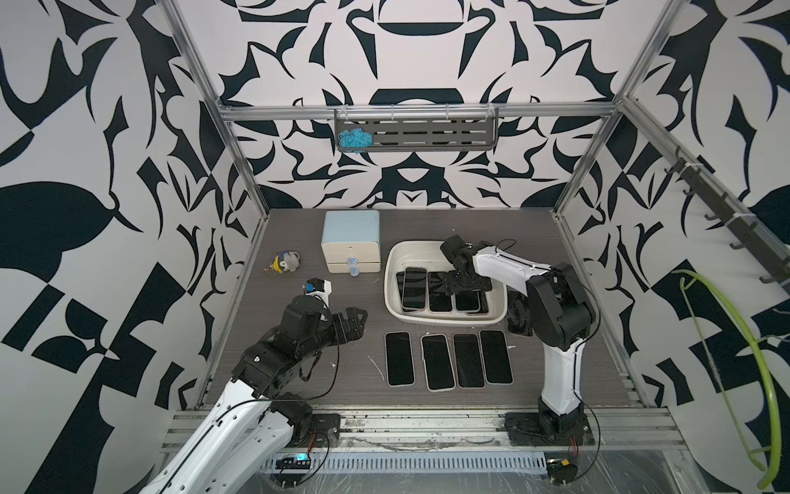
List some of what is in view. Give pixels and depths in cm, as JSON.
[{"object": "black phone pink case", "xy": [398, 344], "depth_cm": 88.5}, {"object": "black phone white case", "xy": [466, 346], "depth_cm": 90.4}, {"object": "teal crumpled cloth", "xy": [356, 139], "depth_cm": 92.2}, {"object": "small plush toy keychain", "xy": [287, 262], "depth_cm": 101.7}, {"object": "green hose", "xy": [776, 467], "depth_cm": 50.3}, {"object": "white ventilated cable duct", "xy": [405, 461], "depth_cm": 71.7}]
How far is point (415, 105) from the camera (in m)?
0.94
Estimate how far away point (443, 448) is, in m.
0.73
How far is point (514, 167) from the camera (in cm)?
112.8
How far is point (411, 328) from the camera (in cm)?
91.7
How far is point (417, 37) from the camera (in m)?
0.80
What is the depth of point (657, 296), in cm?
80.7
